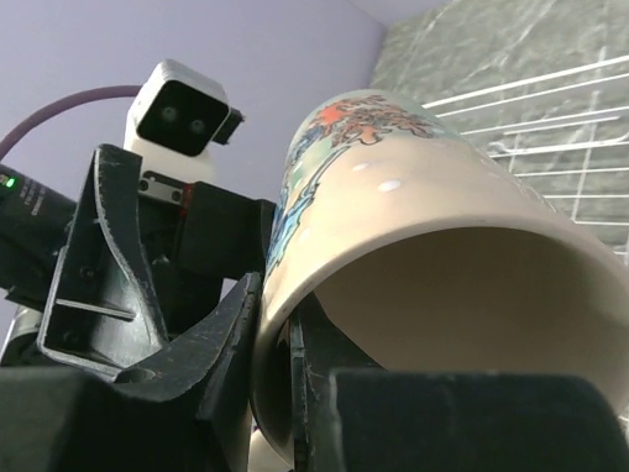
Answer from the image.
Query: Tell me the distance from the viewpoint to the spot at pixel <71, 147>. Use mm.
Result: 720
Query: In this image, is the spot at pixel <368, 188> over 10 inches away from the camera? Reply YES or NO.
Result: NO
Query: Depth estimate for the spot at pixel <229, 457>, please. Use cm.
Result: 8.8
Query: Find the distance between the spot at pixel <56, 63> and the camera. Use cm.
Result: 69.7
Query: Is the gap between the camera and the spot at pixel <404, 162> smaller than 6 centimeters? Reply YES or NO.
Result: NO
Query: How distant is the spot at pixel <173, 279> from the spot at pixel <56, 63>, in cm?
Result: 61.0
